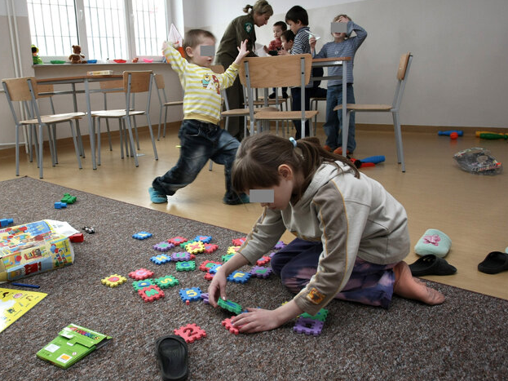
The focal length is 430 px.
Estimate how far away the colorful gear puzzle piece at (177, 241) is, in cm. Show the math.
Opposite edges: (169, 243), (187, 239)
Real size ≈ 7.9 cm
Apparent size = √((187 - 169)² + (243 - 239)²) = 18 px
Depth = focal length · real size / apparent size = 430 · 7.9 / 18 = 188.7 cm
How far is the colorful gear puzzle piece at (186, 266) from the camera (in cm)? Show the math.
Opposite edges: (175, 267), (196, 265)
Real size ≈ 7.6 cm
Apparent size = √((196 - 175)² + (267 - 265)²) = 21 px
Depth = focal length · real size / apparent size = 430 · 7.6 / 21 = 155.6 cm
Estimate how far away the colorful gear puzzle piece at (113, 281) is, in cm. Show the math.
Opposite edges: (103, 284), (124, 276)
Real size ≈ 7.9 cm
Apparent size = √((124 - 103)² + (284 - 276)²) = 22 px
Depth = focal length · real size / apparent size = 430 · 7.9 / 22 = 154.4 cm
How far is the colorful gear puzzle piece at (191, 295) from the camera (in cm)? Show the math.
Opposite edges: (179, 295), (201, 292)
Real size ≈ 7.2 cm
Apparent size = √((201 - 179)² + (295 - 292)²) = 22 px
Depth = focal length · real size / apparent size = 430 · 7.2 / 22 = 140.7 cm
